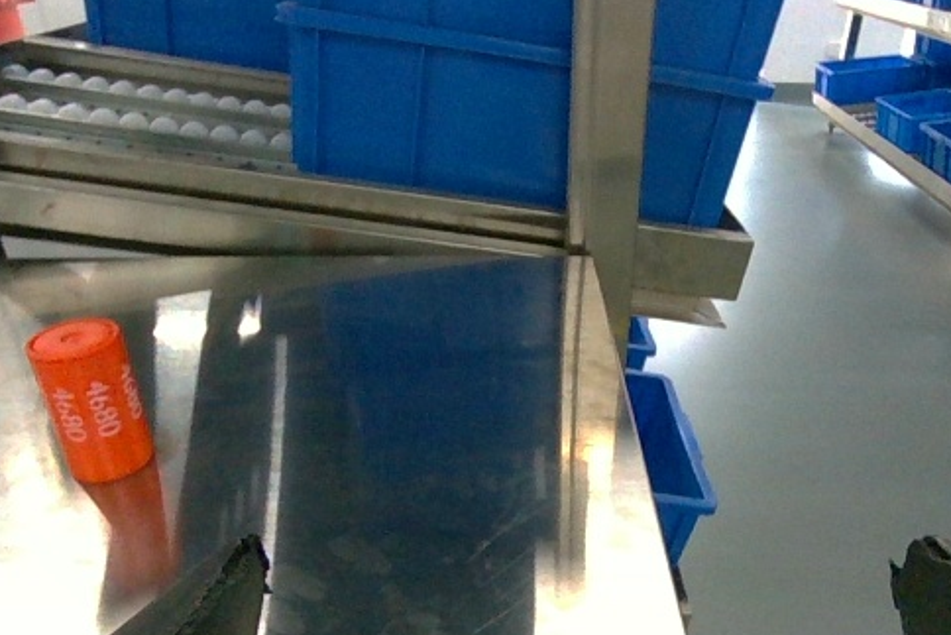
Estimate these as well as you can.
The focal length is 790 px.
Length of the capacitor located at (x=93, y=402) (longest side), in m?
0.093 m.
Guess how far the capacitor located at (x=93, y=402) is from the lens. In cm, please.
42.1 cm.
